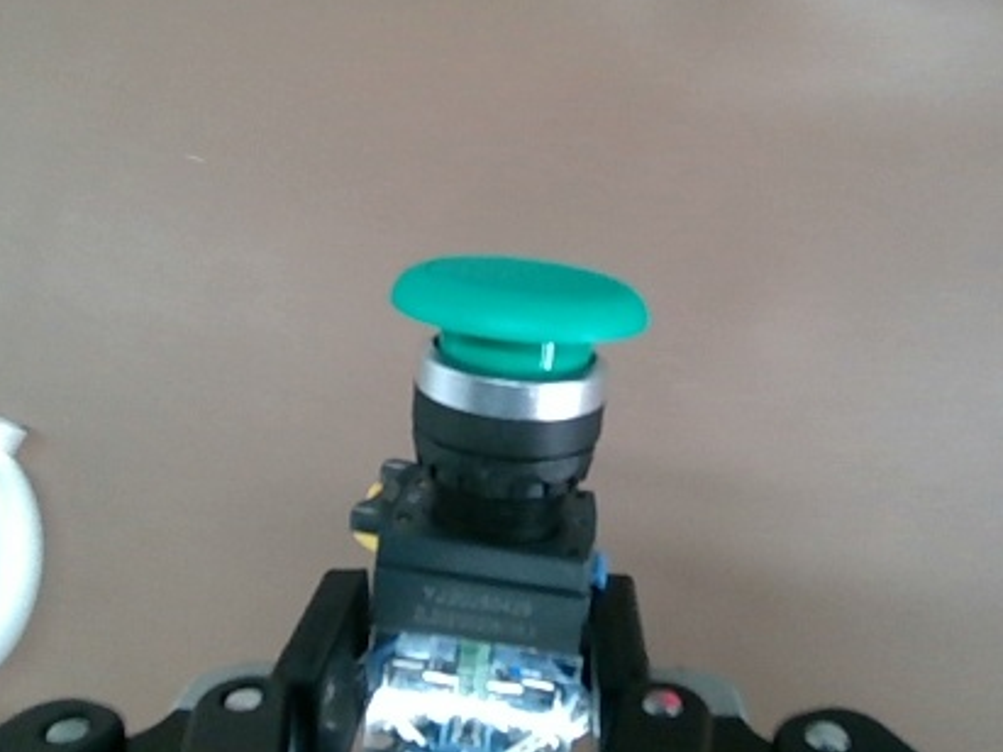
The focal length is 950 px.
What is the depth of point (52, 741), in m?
0.11
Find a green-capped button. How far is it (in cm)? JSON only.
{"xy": [516, 318], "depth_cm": 13.9}
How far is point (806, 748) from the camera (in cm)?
10.7
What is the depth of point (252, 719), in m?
0.11
